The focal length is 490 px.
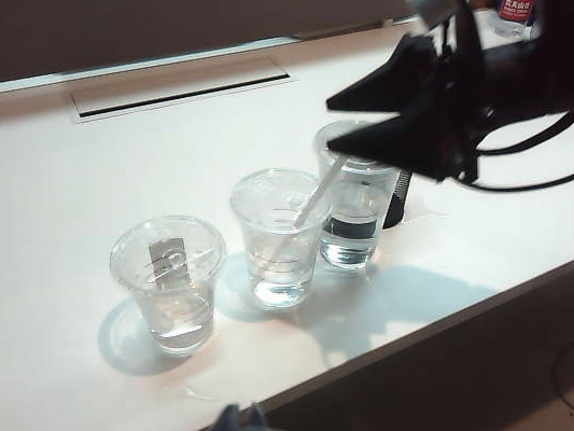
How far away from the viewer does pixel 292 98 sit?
85.9 centimetres

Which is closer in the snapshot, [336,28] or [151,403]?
[151,403]

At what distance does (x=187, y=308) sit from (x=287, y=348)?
11.2 centimetres

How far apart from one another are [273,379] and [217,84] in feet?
1.97

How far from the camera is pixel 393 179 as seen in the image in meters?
0.47

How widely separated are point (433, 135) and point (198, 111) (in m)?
0.55

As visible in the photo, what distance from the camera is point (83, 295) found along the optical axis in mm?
514

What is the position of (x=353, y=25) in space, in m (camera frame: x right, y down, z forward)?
(0.146, -0.414, 1.080)

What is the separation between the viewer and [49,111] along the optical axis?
0.80 m

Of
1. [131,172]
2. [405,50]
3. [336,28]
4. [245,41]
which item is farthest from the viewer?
[336,28]

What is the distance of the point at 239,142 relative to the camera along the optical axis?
0.75m

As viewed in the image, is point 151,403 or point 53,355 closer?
point 151,403

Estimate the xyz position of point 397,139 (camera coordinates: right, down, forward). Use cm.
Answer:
(7.9, -5.4, 34.8)

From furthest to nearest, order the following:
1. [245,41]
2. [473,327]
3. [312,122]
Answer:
[473,327] → [245,41] → [312,122]

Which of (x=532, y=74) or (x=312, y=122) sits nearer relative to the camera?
(x=532, y=74)

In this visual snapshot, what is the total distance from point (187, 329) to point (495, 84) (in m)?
0.32

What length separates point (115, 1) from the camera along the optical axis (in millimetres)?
826

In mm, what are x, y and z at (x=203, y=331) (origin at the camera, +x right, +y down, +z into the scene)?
(-79, 109, 456)

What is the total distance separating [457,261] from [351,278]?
12.9 centimetres

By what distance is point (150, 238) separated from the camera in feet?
1.43

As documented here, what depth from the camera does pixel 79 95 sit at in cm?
84.2

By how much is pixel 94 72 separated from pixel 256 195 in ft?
1.98

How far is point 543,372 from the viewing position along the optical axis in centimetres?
127.7
